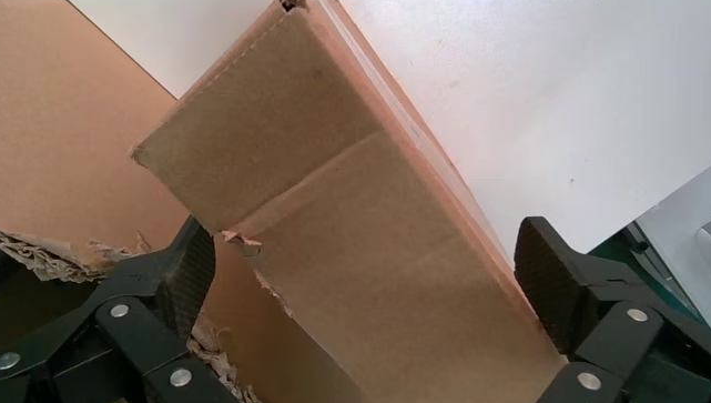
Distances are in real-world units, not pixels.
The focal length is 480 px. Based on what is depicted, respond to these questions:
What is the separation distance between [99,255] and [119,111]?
13.3 centimetres

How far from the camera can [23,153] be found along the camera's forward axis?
19.8 centimetres

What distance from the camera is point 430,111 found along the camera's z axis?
386mm

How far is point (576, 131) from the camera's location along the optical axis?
1.321 feet

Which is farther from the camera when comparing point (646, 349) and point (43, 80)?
point (43, 80)

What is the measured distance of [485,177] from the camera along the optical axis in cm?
41.6

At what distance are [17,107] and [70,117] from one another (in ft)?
0.094

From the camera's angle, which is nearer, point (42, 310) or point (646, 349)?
point (646, 349)

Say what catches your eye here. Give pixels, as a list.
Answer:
- small box [365, 211]

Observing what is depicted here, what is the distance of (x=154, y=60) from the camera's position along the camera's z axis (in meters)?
0.354

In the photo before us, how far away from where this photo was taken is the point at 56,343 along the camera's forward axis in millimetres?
95

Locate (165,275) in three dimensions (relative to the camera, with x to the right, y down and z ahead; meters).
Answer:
(-0.048, 0.019, 0.120)

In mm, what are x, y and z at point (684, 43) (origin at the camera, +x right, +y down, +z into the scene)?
(251, -120, 376)

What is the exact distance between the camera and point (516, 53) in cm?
37.0

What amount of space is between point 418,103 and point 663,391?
304 millimetres

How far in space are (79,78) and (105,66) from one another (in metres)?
0.041

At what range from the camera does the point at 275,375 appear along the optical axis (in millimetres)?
228

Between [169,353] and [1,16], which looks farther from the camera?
[1,16]
